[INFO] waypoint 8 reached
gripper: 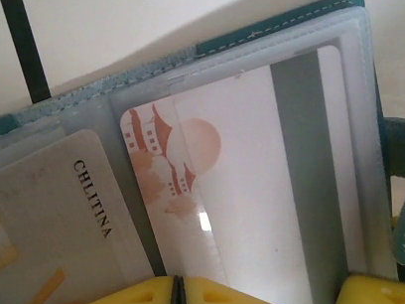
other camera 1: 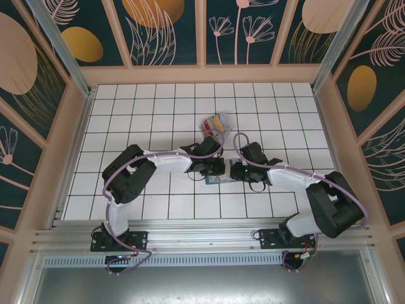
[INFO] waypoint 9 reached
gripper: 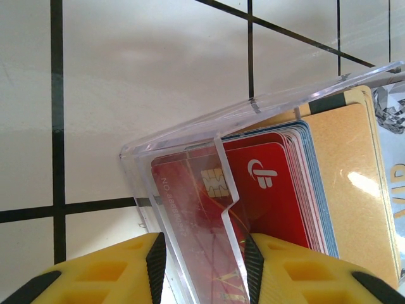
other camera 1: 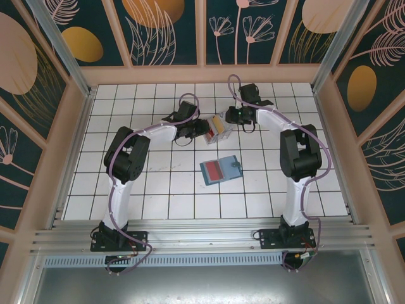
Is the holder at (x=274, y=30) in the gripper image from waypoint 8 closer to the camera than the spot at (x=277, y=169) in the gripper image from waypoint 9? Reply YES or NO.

NO.

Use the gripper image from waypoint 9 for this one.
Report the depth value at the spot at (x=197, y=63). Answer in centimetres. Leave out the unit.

12.7

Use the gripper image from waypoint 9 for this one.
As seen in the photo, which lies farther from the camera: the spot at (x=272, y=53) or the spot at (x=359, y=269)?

spot at (x=272, y=53)

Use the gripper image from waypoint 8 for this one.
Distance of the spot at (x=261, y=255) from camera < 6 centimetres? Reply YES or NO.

NO.

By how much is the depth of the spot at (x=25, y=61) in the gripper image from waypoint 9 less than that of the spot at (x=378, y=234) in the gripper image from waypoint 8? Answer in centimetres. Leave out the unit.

2.9

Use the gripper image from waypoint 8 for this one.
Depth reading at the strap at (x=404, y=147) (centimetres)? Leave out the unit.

11.9

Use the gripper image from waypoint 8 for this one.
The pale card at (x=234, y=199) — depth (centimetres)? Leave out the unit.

9.1

